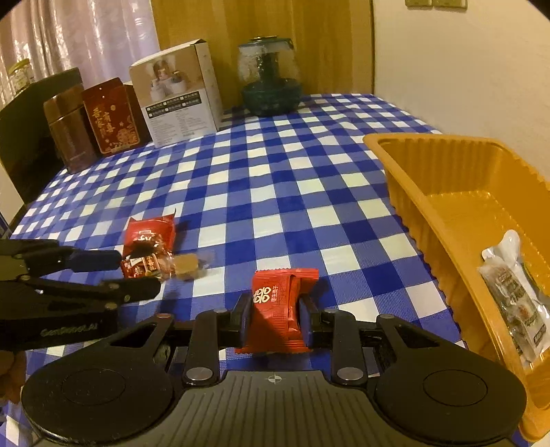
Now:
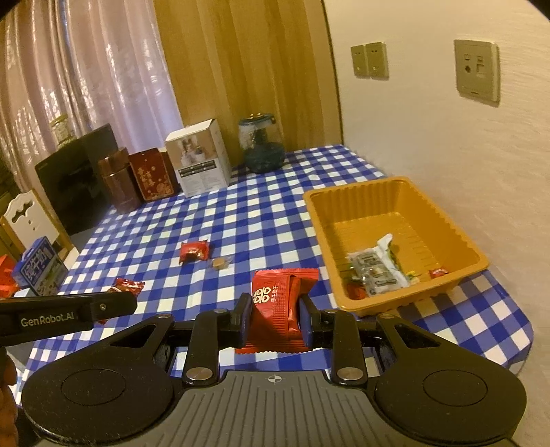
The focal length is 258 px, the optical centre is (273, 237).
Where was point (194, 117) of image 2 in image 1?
[176, 41]
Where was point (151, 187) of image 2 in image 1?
[110, 134]
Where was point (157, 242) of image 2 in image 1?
[101, 215]
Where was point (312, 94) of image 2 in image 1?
[341, 25]
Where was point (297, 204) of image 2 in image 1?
[333, 159]
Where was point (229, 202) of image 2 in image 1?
[217, 152]
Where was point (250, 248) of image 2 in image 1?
[256, 233]
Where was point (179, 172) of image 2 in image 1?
[147, 111]
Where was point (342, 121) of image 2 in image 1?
[375, 65]
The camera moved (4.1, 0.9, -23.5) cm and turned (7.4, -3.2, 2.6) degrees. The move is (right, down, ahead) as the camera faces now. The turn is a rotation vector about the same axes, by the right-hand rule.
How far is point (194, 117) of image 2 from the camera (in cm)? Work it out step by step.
Same point in image 1: (176, 41)
Lens distortion: too large to triangulate
Depth by eye ≈ 71.6 cm
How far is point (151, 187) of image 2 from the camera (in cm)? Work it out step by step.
Same point in image 1: (110, 134)
Lens distortion: too large to triangulate
Depth by eye ≈ 72.1 cm
